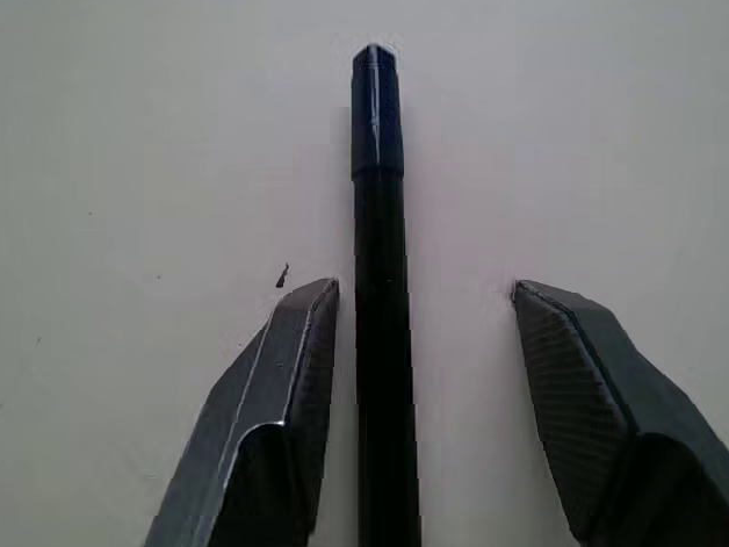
Need depth of the spot at (486, 214) from the camera.
Answer:
109 mm.
what is distance of the spot at (481, 257) to the camera
Answer:
106 mm.
How far does the spot at (239, 412) lie from the point of view of this shot?
Answer:
62 mm.
From the camera, how far is the spot at (536, 265)?
Answer:
105 mm.
